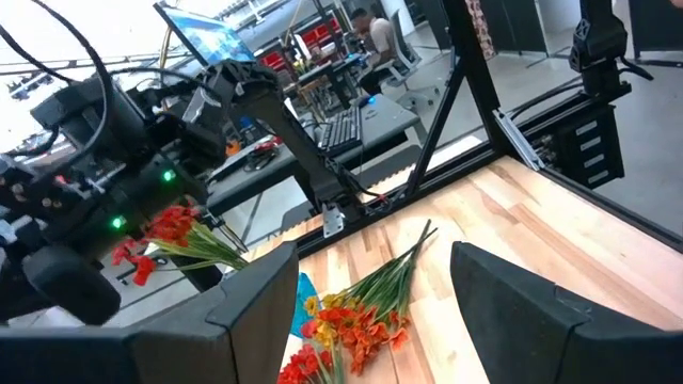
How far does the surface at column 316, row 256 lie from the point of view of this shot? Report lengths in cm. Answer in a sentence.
The camera is separated from the surface at column 316, row 256 by 78.9 cm.

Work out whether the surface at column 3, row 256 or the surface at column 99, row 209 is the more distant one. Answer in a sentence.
Of the pair the surface at column 3, row 256 and the surface at column 99, row 209, the one farther out is the surface at column 99, row 209.

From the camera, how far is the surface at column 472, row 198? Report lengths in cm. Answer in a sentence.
Looking through the camera, the surface at column 472, row 198 is about 67.7 cm away.

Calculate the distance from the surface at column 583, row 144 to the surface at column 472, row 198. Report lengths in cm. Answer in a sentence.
The actual distance between the surface at column 583, row 144 and the surface at column 472, row 198 is close to 29.8 cm.

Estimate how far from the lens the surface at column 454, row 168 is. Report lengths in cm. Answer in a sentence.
The distance between the lens and the surface at column 454, row 168 is 77.9 cm.

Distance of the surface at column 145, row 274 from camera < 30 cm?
no

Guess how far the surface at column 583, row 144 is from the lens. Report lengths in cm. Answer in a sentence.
The photo places the surface at column 583, row 144 at a depth of 74.1 cm.

